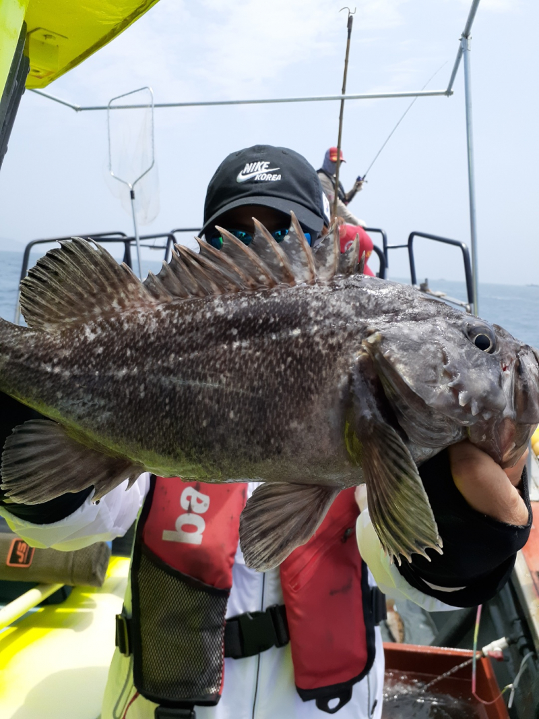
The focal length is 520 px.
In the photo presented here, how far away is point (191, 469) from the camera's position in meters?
1.30

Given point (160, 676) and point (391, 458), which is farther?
point (160, 676)

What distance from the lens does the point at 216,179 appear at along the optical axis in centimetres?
262

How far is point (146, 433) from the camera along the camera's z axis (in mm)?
1310

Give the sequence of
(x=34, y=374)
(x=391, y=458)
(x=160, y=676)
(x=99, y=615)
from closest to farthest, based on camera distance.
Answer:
(x=391, y=458) < (x=34, y=374) < (x=160, y=676) < (x=99, y=615)

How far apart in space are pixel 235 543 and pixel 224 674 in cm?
50

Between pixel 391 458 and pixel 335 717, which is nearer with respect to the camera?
pixel 391 458

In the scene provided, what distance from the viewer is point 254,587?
2.13 metres

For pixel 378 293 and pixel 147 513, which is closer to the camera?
pixel 378 293

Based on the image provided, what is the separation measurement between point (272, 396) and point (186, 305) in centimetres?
36

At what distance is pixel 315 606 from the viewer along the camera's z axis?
6.59 feet

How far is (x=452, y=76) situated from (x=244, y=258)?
15.5 feet

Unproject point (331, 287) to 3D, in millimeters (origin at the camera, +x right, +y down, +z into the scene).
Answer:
(160, -186, 1339)

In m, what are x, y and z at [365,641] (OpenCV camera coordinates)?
(0.38, 1.12, 2.07)

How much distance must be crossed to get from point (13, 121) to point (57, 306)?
1.58 ft

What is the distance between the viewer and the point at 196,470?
1.30 metres

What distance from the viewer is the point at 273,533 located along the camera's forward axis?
1296 millimetres

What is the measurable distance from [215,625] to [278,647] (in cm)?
28

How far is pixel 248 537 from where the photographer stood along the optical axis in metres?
1.30

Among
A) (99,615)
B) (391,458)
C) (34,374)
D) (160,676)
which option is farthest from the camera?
(99,615)

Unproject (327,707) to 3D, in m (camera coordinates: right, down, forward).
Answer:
(0.22, 1.33, 1.98)

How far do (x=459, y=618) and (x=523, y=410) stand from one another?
3.27 meters

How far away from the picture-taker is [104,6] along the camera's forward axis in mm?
1388
